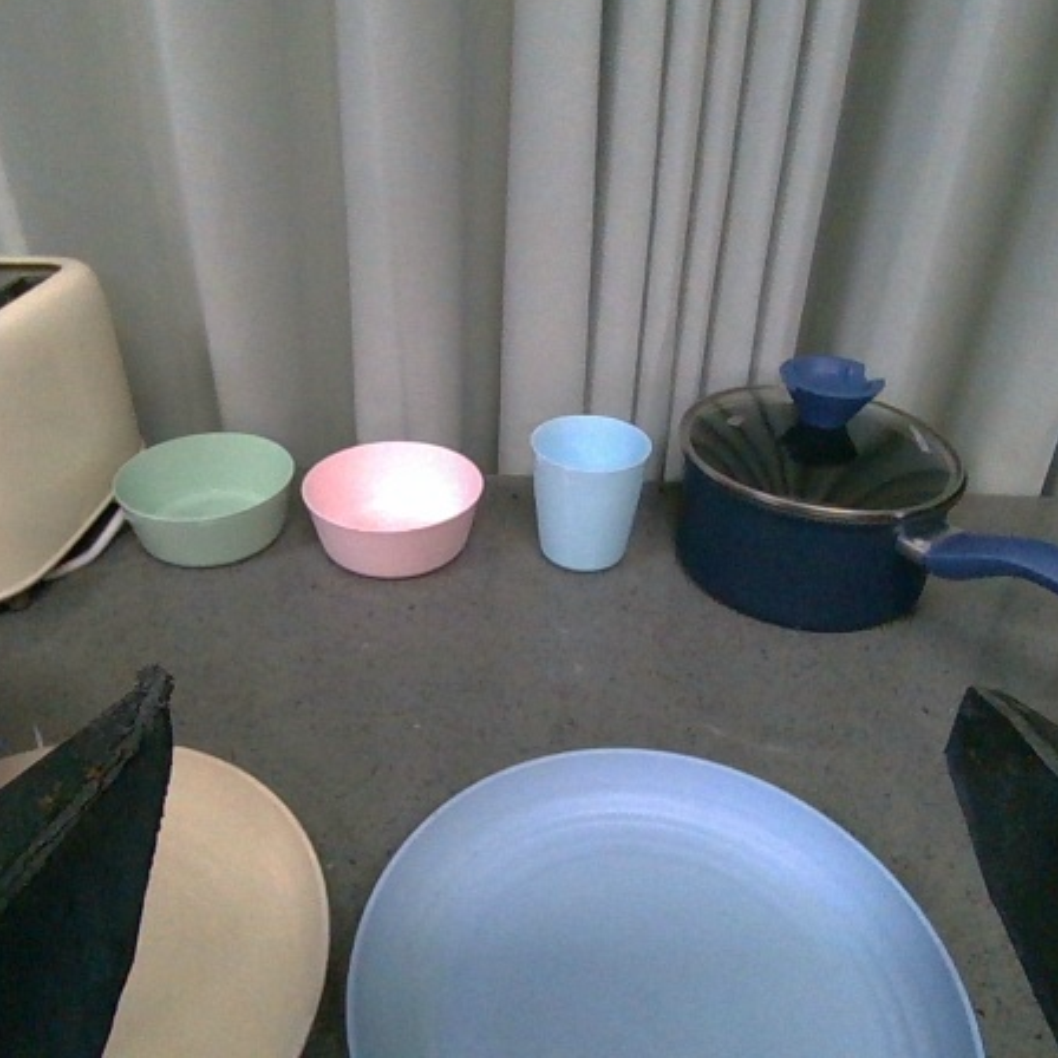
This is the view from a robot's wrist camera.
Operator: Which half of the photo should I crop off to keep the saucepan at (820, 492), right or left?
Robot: Left.
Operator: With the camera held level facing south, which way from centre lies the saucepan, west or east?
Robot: West.
